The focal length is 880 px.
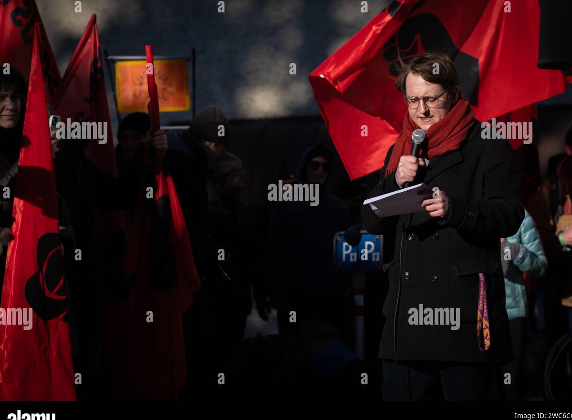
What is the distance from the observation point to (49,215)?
3553 mm

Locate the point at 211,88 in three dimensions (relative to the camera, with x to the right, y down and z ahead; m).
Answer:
(-0.89, -1.45, 10.54)

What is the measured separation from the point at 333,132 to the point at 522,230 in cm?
127

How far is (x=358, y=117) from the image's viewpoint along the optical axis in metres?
4.61

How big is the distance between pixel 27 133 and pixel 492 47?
2521mm

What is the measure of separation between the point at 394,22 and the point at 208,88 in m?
6.15

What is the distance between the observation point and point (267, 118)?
10712mm

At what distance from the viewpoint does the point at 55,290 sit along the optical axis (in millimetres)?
3543

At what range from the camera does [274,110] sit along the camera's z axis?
1093cm

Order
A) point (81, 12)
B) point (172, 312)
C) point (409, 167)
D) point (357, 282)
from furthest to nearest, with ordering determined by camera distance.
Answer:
point (81, 12) > point (357, 282) > point (172, 312) > point (409, 167)

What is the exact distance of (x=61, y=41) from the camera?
1022cm

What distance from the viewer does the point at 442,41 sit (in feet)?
15.5

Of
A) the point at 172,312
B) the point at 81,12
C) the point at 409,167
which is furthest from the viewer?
the point at 81,12

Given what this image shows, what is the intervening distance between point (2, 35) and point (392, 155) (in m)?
2.46

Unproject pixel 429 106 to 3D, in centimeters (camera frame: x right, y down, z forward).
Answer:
(49, -35, 299)

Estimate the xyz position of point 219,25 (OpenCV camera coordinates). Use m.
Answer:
(-0.78, -2.16, 10.36)

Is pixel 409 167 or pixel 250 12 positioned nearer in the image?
pixel 409 167

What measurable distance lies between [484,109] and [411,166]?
1.97m

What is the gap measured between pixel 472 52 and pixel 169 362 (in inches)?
90.1

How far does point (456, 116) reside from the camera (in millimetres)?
2956

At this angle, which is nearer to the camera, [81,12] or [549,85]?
[549,85]

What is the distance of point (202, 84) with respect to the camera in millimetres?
10487
